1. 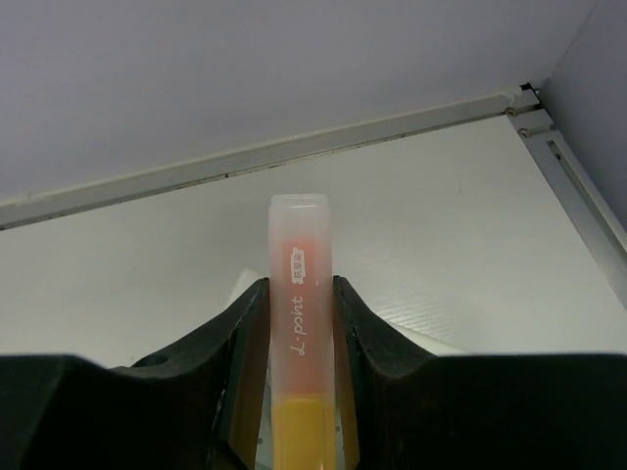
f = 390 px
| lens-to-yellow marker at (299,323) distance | 13.7 cm. |
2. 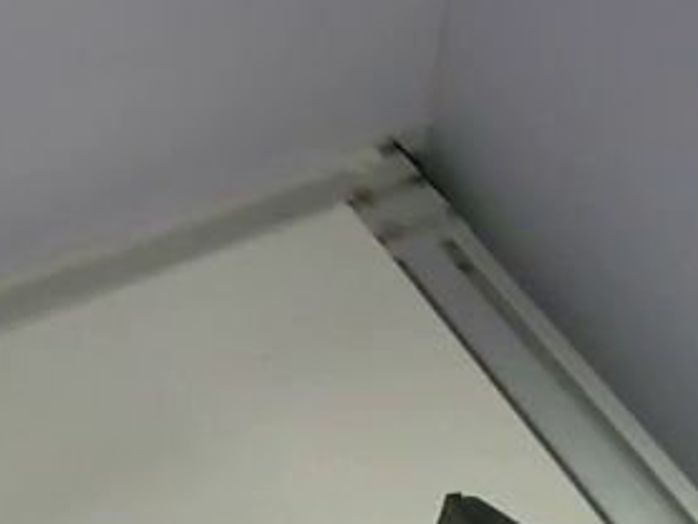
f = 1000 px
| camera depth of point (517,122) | 48.6 cm. |
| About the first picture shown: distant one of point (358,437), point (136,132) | Point (136,132). |
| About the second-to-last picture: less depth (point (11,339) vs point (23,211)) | Point (11,339). |
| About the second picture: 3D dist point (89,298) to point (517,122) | 21.5 cm. |
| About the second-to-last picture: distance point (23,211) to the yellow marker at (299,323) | 35.6 cm. |
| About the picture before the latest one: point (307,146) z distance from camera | 38.1 cm. |
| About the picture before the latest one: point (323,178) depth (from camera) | 35.7 cm. |
